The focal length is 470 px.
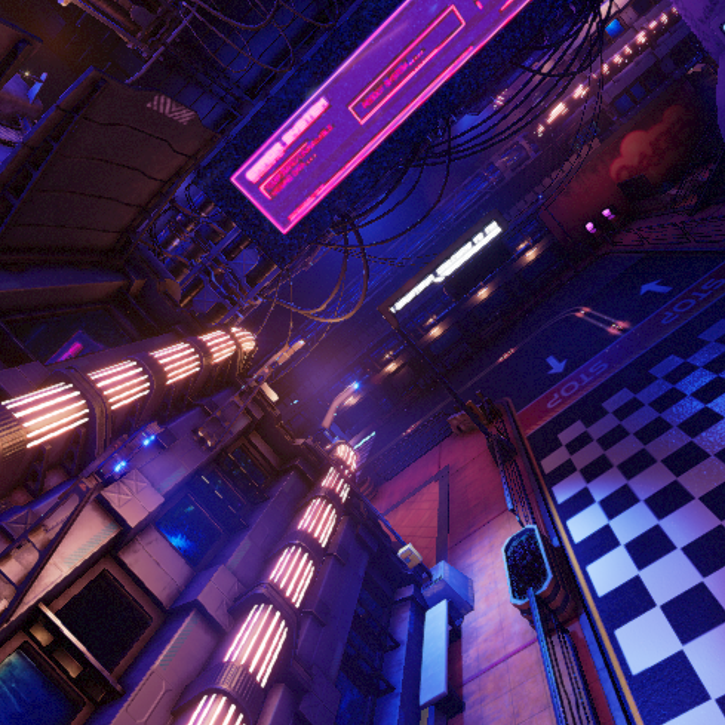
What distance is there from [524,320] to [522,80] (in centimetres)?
1996

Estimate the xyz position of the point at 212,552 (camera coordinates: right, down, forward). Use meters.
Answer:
(-2.86, 3.65, 9.60)

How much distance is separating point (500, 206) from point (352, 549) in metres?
36.2

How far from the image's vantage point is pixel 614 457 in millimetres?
12836

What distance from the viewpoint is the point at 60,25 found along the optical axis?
60876 mm

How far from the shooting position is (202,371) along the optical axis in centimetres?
1107

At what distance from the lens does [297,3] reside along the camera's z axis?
13.8 metres

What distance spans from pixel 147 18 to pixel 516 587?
2622cm

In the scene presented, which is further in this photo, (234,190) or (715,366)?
(234,190)

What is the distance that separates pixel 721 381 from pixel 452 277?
8.32m

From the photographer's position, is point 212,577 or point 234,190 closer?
point 212,577

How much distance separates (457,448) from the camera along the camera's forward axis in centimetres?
2180

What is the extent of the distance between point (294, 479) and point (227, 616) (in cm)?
440

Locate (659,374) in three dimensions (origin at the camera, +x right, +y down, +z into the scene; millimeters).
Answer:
(9475, 353, 14569)

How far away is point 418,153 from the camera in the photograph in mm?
17073

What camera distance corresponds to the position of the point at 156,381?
9.28m

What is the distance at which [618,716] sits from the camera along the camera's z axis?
23.8 feet

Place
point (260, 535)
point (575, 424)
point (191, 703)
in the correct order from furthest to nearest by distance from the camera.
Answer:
point (575, 424) → point (260, 535) → point (191, 703)

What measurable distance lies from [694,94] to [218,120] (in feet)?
117

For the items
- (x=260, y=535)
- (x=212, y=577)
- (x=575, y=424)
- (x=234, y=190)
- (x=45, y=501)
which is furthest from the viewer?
(x=234, y=190)

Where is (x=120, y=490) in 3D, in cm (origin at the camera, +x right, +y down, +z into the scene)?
(-388, 204, 808)

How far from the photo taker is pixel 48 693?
6456 millimetres

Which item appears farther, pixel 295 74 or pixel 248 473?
pixel 295 74
